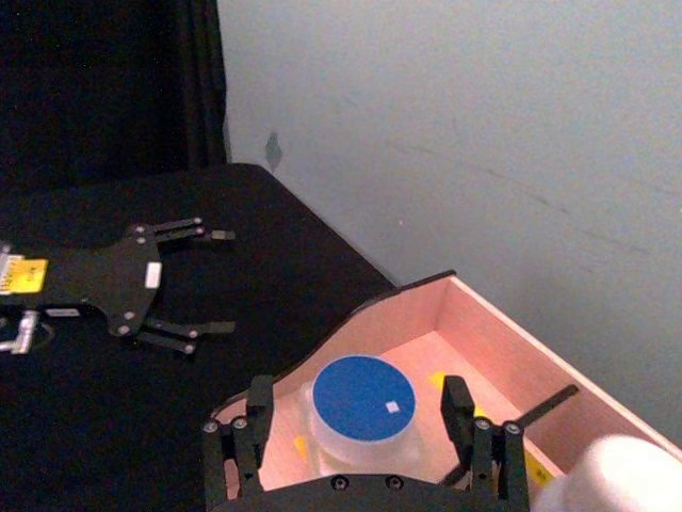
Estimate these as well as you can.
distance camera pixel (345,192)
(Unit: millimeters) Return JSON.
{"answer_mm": 574}
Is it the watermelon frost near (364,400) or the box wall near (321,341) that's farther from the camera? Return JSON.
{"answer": "box wall"}
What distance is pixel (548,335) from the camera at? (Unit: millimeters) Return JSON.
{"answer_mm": 359}
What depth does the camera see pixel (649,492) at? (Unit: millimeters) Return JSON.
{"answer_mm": 125}
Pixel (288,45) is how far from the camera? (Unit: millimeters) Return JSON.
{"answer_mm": 593}
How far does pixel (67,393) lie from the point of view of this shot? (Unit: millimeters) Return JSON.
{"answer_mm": 356}
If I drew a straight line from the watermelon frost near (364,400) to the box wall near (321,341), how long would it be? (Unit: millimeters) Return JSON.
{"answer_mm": 68}
